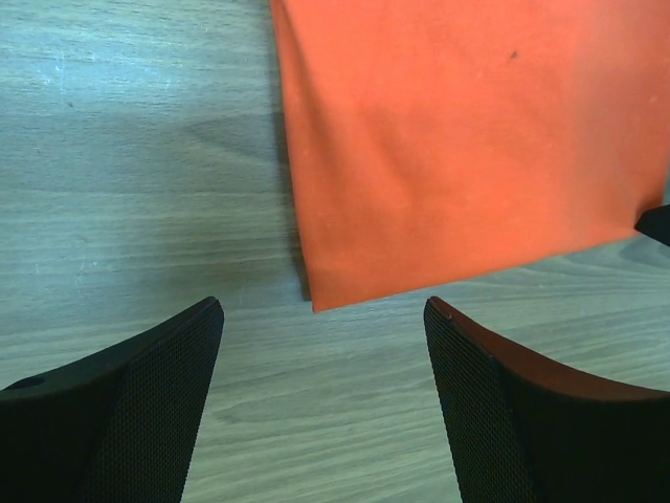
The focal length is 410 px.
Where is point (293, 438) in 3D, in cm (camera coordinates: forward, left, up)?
(22.4, 2.4, -9.9)

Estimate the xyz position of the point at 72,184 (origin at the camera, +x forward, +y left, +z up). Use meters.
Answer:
(0.154, 0.101, 0.027)

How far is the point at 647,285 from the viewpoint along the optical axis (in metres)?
0.28

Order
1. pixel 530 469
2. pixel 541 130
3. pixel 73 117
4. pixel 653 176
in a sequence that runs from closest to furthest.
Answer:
pixel 530 469, pixel 73 117, pixel 541 130, pixel 653 176

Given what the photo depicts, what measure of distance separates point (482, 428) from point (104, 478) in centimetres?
7.7

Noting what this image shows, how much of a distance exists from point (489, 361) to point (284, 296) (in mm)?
123

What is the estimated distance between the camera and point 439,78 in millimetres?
175

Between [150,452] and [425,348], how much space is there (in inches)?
6.64

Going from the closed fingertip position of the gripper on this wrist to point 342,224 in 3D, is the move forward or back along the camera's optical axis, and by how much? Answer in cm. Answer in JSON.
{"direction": "forward", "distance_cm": 3.3}

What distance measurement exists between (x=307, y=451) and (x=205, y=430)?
5.9 centimetres

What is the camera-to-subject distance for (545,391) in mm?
66

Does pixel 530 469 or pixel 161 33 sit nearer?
pixel 530 469

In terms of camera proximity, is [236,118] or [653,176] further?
[653,176]

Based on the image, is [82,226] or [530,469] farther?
[82,226]

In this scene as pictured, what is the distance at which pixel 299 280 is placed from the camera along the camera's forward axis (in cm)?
19.6

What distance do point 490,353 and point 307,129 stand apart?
0.373ft

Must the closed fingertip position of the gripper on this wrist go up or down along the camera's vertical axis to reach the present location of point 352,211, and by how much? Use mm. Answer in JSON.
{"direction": "up", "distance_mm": 37}

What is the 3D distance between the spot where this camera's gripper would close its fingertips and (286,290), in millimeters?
50

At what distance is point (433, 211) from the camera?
19.2 cm

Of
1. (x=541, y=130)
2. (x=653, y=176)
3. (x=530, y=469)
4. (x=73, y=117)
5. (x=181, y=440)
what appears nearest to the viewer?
(x=530, y=469)

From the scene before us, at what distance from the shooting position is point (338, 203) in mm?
179

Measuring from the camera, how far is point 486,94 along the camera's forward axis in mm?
184

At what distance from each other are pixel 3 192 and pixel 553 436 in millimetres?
184

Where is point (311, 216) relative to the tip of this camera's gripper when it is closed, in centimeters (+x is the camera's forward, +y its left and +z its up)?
(2.8, 0.6, 3.4)

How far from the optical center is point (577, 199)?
8.68 inches

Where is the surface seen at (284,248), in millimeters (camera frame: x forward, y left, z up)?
(188, 25, 4)

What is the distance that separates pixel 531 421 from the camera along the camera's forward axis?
2.67 inches
